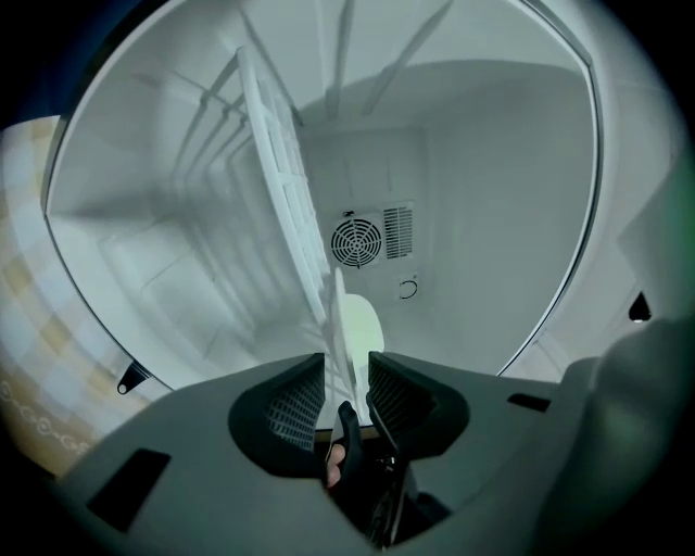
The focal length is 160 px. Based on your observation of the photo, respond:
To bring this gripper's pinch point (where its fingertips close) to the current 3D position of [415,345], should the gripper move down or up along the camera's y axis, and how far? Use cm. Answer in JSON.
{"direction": "down", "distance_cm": 7.1}

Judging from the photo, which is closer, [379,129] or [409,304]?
[379,129]

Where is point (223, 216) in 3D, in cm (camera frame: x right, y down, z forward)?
(-20.1, -9.7, 22.0)

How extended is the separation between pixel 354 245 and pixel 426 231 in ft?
0.41

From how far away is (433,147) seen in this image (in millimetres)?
186

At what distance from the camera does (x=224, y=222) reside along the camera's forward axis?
0.23 m

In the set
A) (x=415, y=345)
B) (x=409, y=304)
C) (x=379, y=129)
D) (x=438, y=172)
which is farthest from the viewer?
(x=409, y=304)

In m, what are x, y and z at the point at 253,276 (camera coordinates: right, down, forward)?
(-0.174, 0.000, 0.280)

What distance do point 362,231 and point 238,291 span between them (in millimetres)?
259

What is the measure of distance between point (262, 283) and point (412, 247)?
28.3 centimetres

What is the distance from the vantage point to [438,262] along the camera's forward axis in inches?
10.96

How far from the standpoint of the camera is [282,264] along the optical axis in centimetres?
28.3

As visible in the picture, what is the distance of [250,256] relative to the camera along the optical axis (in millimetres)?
261

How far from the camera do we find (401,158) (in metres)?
0.20

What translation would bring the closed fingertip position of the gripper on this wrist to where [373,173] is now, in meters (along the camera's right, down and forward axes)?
(0.028, -0.198, 0.096)

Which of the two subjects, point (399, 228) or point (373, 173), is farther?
point (399, 228)

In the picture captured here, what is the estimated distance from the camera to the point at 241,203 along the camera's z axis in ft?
0.72

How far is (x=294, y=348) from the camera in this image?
321 millimetres

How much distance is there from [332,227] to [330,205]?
32 millimetres

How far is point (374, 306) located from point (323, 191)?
9.45 inches

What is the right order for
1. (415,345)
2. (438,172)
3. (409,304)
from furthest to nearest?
1. (409,304)
2. (415,345)
3. (438,172)

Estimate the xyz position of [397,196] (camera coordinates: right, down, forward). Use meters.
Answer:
(0.076, -0.121, 0.226)

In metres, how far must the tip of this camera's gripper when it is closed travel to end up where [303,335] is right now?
0.26

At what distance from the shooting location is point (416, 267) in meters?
0.30

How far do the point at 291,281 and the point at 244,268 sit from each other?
3.52 inches

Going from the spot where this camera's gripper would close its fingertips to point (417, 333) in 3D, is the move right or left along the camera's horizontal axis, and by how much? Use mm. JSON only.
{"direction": "right", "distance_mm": 124}

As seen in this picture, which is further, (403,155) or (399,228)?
(399,228)
